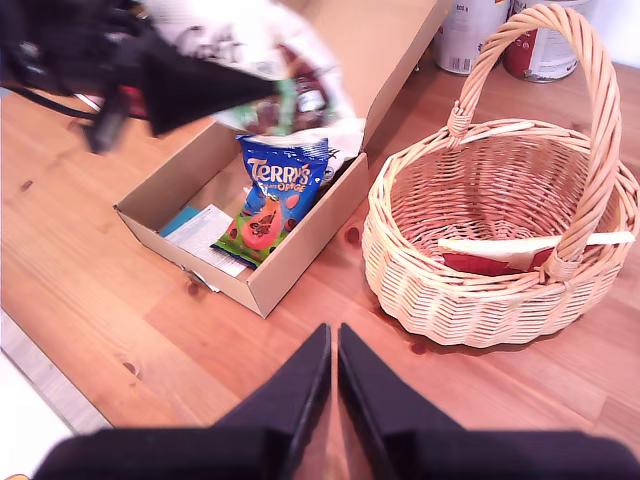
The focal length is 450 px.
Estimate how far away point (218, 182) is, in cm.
58.8
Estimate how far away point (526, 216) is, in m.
0.480
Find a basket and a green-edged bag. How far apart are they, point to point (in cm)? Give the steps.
Basket: pixel (470, 290), depth ~ 32.0 cm
Green-edged bag: pixel (258, 230), depth ~ 49.1 cm
Gap across the image ~ 18.2 cm
Depth gap = 49.1 - 32.0 = 17.1 cm
Straight-line distance = sqrt(gap across the image**2 + depth gap**2) = sqrt(18.2**2 + 17.1**2) = 25.0 cm
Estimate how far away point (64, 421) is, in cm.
42.6
